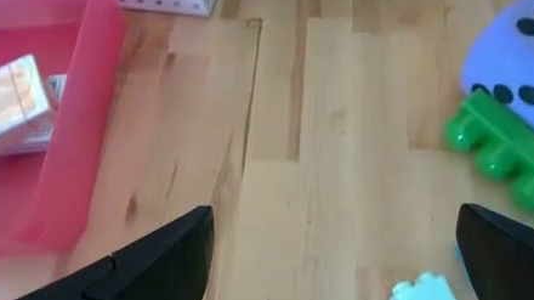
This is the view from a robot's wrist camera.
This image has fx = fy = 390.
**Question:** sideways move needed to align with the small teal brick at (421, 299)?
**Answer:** 61 mm to the right

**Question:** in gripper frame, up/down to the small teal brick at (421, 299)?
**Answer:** 108 mm down

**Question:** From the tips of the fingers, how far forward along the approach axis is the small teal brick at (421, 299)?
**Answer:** 94 mm

